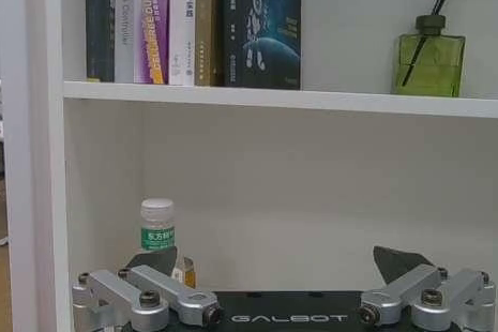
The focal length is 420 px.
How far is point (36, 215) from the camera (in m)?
0.74
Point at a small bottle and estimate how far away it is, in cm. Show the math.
Pixel: (429, 56)
Edge pixels: (397, 52), (462, 59)
Size in the image = sqrt((462 - 397)^2 + (59 - 52)^2) = 65 px
Actual size ≈ 8.8 cm
Depth = focal length * actual size / size in the image = 420 * 8.8 / 65 = 56.9 cm
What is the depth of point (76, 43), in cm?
47.1
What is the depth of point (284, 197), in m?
0.68
